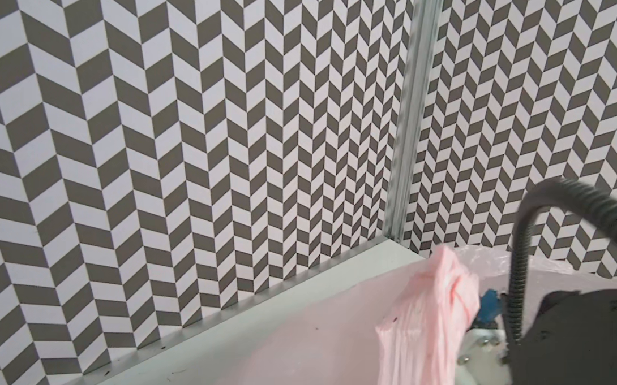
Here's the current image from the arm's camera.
Input: depth from camera for the surface at <144, 86>
a: 0.202 m
b: 0.103 m
c: 0.052 m
d: 0.398 m
Output: d
Input: From the camera's point of view, which is nearer: the surface at <408, 47> or the surface at <244, 160>?
a: the surface at <244, 160>
b: the surface at <408, 47>
Output: a
Input: What's the camera's distance to the surface at <233, 119>?
a: 0.461 m
b: 0.267 m
Output: a
Input: I wonder if the surface at <297, 260> is further away from the camera than the surface at <193, 51>.
a: Yes
b: No
Output: a
Input: please estimate depth for the surface at <115, 355>
a: 0.211 m
b: 0.457 m
Output: b
